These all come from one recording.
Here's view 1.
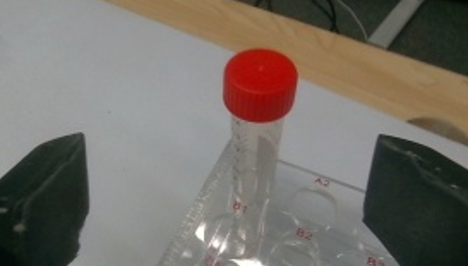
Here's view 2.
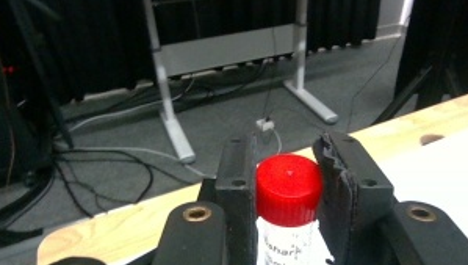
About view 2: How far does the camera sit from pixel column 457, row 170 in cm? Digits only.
41.6
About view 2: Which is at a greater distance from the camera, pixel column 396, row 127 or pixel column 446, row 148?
pixel column 396, row 127
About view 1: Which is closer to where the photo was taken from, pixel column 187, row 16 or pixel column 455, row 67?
pixel column 187, row 16
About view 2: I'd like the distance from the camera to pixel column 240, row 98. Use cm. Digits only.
198.3
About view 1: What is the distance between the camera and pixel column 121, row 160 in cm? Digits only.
23.8
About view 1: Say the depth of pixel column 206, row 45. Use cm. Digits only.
31.9
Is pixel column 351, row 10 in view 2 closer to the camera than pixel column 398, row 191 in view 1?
No.
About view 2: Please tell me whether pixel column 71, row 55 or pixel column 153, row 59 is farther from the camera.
pixel column 71, row 55
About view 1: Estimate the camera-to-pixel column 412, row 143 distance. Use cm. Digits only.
8.9
